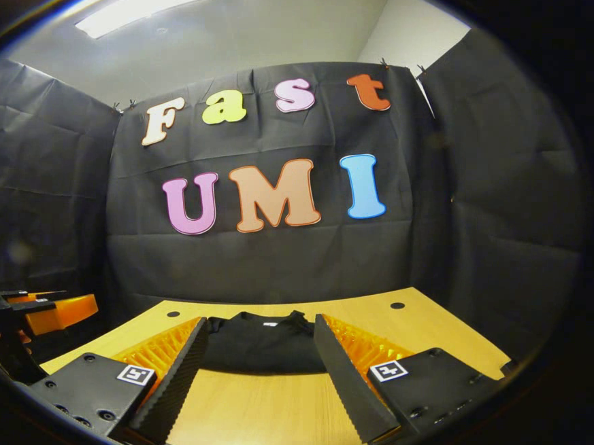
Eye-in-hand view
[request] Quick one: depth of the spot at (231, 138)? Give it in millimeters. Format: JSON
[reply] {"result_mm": 928}
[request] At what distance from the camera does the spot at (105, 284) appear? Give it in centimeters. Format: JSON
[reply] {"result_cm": 89.8}
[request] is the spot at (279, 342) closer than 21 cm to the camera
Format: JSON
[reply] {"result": false}
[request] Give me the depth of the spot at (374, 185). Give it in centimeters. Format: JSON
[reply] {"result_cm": 92.3}
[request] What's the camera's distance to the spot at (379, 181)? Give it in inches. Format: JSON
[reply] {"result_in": 36.4}
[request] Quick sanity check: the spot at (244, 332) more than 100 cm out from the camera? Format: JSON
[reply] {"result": false}
